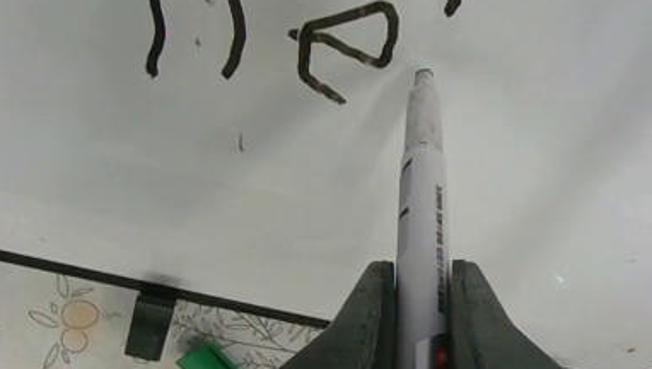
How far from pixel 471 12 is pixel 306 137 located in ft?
0.206

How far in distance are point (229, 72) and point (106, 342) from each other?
14.1 centimetres

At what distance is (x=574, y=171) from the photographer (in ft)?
0.704

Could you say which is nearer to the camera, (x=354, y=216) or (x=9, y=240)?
(x=354, y=216)

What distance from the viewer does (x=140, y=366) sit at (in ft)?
0.973

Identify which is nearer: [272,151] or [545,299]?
[272,151]

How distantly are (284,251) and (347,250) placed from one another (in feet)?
0.072

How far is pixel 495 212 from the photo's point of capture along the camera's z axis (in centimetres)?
23.1

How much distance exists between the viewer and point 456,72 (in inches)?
7.66

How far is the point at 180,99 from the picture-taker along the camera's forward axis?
0.697 ft

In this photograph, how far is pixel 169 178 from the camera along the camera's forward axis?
0.236 metres

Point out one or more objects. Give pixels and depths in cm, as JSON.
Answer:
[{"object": "white-barrelled marker", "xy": [425, 163], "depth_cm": 15.3}]

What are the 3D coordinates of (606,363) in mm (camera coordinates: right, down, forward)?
(115, 73, 290)

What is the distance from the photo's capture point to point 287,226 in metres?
0.247

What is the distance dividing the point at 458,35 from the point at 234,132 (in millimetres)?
72

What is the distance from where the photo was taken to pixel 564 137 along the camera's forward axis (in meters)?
0.206

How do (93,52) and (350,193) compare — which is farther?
(350,193)

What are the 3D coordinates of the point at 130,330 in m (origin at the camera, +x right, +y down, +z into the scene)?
(-0.069, 0.053, 0.277)
